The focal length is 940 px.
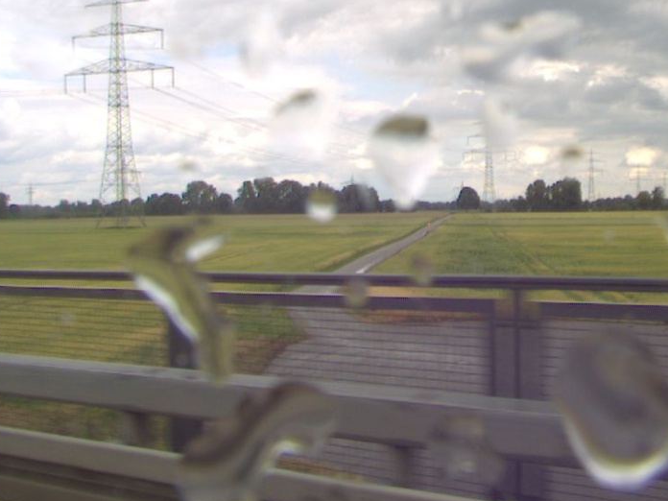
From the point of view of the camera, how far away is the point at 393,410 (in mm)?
27141

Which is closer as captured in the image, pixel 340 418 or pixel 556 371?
pixel 556 371

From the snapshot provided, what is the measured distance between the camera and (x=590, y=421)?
84.3 feet

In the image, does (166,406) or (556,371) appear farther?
(166,406)

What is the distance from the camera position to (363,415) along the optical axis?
26.5 m

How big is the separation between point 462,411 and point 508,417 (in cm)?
141

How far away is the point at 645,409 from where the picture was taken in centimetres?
2730

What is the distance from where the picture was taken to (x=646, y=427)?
82.7ft

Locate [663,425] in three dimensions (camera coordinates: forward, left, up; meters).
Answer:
(25.27, -9.11, -4.62)

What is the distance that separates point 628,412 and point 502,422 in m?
4.14

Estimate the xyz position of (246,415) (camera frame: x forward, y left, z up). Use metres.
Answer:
(26.28, 2.34, -4.35)

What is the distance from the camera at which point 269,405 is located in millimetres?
27617

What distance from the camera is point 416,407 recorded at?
2743cm

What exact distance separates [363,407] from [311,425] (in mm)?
2700

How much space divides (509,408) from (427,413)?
2.60 metres

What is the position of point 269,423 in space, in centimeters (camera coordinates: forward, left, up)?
(2550, 165, -443)

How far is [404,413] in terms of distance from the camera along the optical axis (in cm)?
2674

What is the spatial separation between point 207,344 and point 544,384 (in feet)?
6.47

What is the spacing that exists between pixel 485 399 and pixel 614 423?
4.52m

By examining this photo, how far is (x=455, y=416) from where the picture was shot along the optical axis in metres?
26.4
